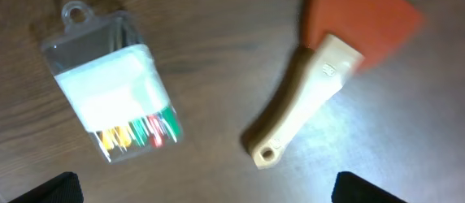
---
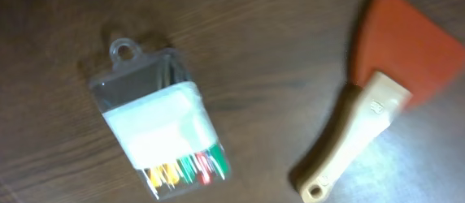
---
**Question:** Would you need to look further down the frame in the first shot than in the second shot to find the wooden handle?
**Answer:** no

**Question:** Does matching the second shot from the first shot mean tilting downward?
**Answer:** no

